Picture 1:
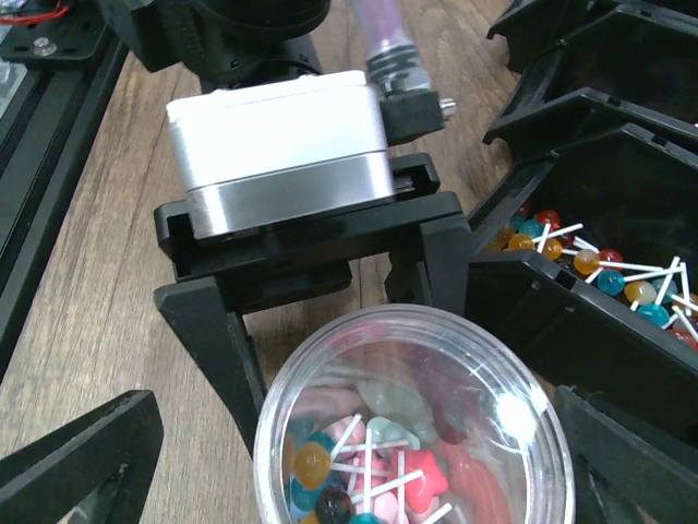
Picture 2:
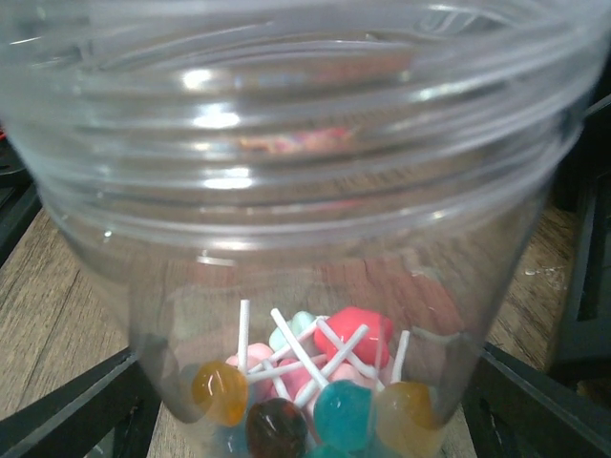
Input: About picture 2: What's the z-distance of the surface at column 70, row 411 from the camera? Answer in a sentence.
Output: Along the camera's viewing axis, the surface at column 70, row 411 is 6.0 cm out.
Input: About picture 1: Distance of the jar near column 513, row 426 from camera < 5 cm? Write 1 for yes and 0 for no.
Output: 0
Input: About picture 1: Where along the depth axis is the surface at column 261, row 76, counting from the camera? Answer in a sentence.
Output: Measured from the camera, the surface at column 261, row 76 is 16.2 cm away.
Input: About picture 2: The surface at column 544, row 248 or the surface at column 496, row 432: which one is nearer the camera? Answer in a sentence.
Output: Of the surface at column 496, row 432 and the surface at column 544, row 248, the one nearer the lens is the surface at column 496, row 432.
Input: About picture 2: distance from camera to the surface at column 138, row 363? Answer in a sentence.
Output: The range from the camera to the surface at column 138, row 363 is 8.3 cm.
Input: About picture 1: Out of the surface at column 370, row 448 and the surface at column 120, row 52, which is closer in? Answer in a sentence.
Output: For the surface at column 370, row 448 versus the surface at column 120, row 52, closer to the camera is the surface at column 370, row 448.
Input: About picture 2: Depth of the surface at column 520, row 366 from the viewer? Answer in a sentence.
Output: The surface at column 520, row 366 sits 7.4 cm from the camera.
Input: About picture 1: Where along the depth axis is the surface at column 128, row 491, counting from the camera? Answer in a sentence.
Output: The z-distance from the camera to the surface at column 128, row 491 is 8.3 cm.
